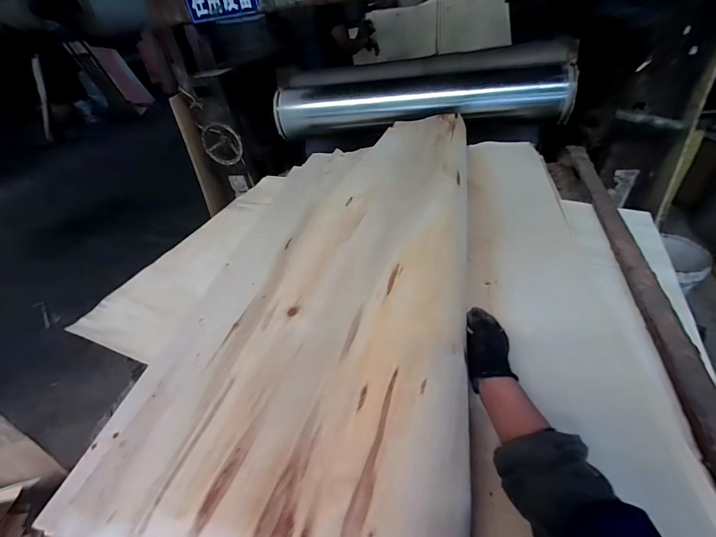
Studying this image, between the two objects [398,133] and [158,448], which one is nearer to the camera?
[158,448]

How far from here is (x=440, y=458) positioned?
34.3 cm

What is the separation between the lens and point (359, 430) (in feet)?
1.172

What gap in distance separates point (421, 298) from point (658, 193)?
108.4 cm

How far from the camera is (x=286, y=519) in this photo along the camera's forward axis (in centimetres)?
31.0

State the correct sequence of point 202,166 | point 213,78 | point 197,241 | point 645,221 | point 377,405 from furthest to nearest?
point 202,166 > point 213,78 > point 197,241 > point 645,221 > point 377,405

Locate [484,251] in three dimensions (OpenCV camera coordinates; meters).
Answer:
(0.298, -0.040, 0.780)

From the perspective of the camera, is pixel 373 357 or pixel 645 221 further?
pixel 645 221

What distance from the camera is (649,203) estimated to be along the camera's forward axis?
1.086m

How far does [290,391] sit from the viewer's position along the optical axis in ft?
1.367

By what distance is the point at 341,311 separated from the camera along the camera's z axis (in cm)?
49.8

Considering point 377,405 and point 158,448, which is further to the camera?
point 158,448

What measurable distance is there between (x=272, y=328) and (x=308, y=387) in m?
0.127

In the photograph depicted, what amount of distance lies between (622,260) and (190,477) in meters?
0.881

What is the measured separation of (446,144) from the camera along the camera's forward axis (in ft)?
2.912

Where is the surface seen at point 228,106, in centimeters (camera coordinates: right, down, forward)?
(-46.1, -57.5, 117.7)

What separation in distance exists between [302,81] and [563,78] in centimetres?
95.0

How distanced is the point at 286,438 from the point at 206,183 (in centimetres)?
122.5

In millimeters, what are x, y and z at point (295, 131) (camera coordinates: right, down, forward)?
(-255, -564, 1358)

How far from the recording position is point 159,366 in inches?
23.14

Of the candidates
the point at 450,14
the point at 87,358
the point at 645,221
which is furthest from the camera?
the point at 450,14

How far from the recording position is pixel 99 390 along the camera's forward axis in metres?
1.665

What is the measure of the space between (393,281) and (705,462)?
1.569ft
